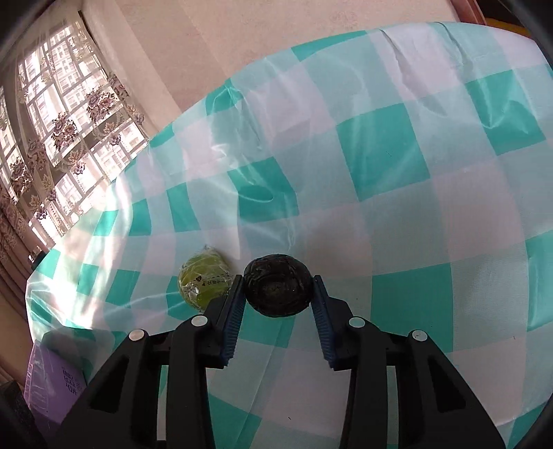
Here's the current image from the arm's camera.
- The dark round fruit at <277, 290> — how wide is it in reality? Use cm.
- 3.7 centimeters
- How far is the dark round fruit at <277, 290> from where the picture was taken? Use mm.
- 108 millimeters
